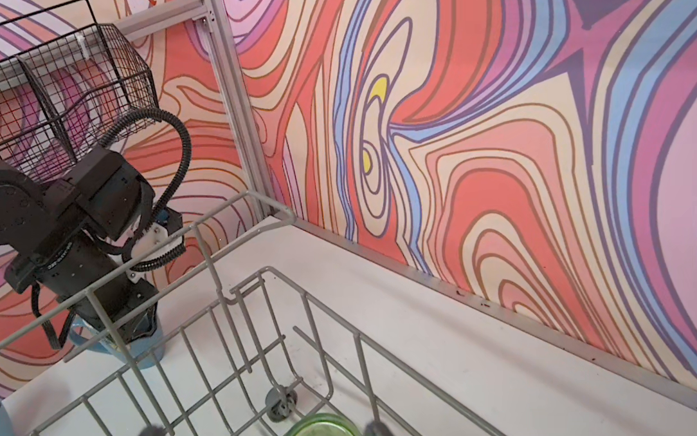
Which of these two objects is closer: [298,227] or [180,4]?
[180,4]

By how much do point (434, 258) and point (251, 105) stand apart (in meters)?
0.399

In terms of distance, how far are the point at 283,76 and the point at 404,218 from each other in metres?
0.277

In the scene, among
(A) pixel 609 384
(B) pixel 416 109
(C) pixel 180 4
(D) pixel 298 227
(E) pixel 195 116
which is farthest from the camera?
(D) pixel 298 227

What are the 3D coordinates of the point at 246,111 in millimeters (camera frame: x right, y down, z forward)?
(-190, -183, 760)

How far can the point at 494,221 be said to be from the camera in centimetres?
53.6

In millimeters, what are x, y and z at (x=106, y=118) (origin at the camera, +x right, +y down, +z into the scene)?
(-365, -141, 584)

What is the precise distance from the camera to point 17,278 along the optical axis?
1.025ft

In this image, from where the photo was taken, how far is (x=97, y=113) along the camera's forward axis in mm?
572

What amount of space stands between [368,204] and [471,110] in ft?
0.730

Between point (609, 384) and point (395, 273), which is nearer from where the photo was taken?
point (609, 384)

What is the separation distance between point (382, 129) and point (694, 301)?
1.090ft

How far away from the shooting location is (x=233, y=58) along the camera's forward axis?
71.2 cm

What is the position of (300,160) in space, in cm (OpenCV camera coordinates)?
(-8.9, -9.4, 73.9)

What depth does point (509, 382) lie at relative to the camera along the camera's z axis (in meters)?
0.476

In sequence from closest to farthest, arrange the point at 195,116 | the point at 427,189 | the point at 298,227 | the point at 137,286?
the point at 137,286
the point at 427,189
the point at 195,116
the point at 298,227

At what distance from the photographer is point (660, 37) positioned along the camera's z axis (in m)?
0.370

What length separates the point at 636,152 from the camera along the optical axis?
0.414 metres

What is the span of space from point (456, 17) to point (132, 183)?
0.353m

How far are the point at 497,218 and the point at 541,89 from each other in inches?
5.68

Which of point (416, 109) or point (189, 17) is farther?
point (189, 17)

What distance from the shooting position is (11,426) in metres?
0.471

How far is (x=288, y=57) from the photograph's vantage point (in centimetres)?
64.3
